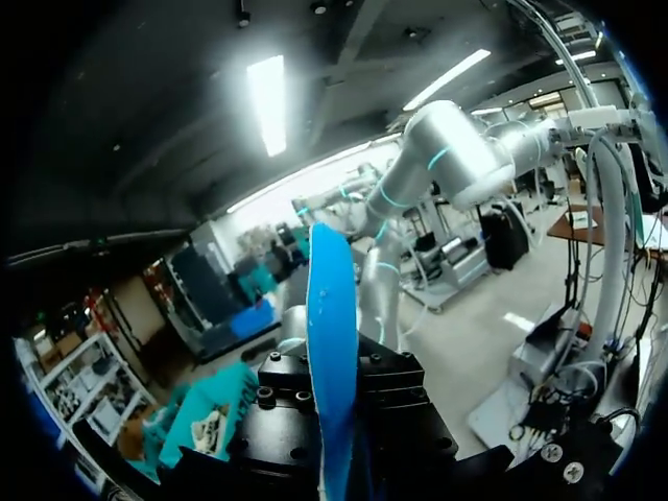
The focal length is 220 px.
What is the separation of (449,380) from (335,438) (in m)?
1.362

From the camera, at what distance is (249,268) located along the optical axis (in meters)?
1.951

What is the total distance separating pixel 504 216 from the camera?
1.481m

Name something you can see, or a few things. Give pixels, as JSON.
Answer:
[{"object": "insole", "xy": [329, 344]}]

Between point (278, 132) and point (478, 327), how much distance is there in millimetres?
2828

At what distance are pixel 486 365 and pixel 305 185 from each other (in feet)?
13.846

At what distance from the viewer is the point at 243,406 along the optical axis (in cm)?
47.6

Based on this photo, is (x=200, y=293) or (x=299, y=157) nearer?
(x=200, y=293)

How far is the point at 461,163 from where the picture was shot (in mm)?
267

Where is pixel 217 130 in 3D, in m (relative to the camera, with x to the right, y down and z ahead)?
(-1.716, -1.762, 2.394)

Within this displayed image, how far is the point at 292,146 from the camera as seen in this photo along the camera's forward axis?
155.27 inches

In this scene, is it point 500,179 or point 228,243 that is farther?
point 228,243

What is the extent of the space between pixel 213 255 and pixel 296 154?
9.832ft

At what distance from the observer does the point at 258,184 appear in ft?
13.200

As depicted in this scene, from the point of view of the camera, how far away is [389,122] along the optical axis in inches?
158.74

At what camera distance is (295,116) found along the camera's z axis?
9.741ft

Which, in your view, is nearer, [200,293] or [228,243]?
[200,293]

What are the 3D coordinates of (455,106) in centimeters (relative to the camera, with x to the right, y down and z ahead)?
(19.1, -24.5, 26.4)
